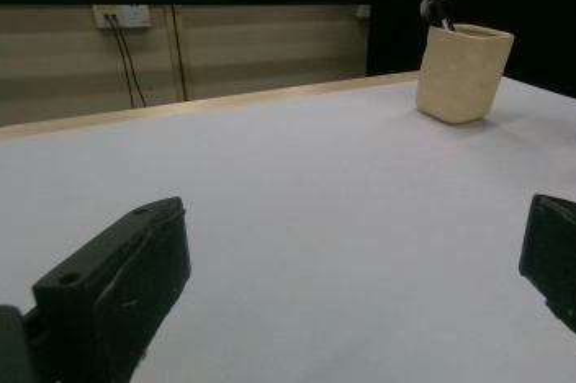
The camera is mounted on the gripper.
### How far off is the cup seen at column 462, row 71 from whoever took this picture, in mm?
about 419 mm

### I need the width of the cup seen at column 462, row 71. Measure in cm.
about 9.7 cm

